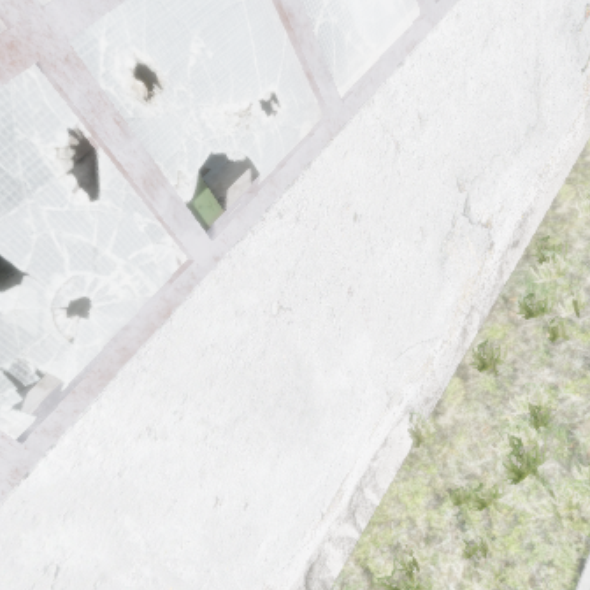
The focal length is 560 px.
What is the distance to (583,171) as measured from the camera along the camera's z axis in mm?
6493

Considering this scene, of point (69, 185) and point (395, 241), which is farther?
point (69, 185)

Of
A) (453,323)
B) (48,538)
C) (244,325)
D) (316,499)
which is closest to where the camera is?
(48,538)

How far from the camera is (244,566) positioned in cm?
361

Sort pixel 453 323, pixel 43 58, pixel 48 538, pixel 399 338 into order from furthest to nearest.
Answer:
pixel 453 323 > pixel 399 338 > pixel 48 538 > pixel 43 58

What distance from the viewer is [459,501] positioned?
425 centimetres

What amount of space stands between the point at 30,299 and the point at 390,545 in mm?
8131

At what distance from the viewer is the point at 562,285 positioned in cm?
541

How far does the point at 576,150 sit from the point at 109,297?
699cm

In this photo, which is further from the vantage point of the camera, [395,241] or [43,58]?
[395,241]

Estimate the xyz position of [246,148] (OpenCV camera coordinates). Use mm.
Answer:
(-796, -2678, 11016)

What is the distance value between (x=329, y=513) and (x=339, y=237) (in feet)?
6.83

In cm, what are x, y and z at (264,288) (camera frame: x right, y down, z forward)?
(-16, -2, 340)

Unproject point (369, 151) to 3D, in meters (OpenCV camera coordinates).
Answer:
(0.54, -0.96, 3.89)

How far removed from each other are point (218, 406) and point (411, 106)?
2.55 metres

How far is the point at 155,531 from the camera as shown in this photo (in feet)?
10.1

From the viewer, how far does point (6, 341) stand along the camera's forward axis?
379 inches

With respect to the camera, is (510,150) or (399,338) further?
(510,150)

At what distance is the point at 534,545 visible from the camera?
3.80 meters

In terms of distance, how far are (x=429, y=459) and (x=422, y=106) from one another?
290 cm

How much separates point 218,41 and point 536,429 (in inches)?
458

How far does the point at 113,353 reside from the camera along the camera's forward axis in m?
2.84

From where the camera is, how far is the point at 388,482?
4718 millimetres
